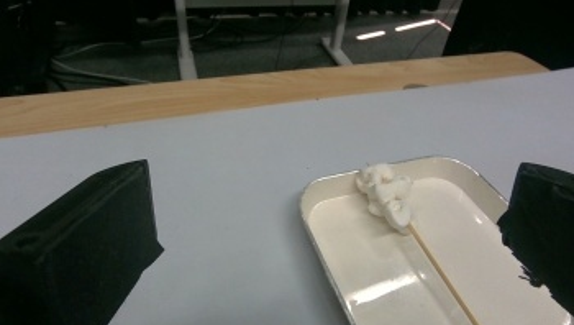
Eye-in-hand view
> Distance of point 320,164 from the lens?
A) 18 cm
B) 30 cm
C) 11 cm
B) 30 cm
> Find the real distance, not the image one, between point 161,184 and the thin wooden stick near 450,286.
A) 42 cm
B) 21 cm
B) 21 cm
> Is it the case that point 551,174 is closer to the camera than the thin wooden stick near 450,286?
A) No
B) Yes
B) Yes
> Of the two, point 2,43 and point 161,184, which is closest to the camera?
A) point 161,184
B) point 2,43
A) point 161,184
> How distant is point 2,43 from point 122,92?
A) 52 cm
B) 112 cm
B) 112 cm
> Tell me if point 166,22 is nearer to the camera than 400 cm.
A) No
B) Yes
B) Yes
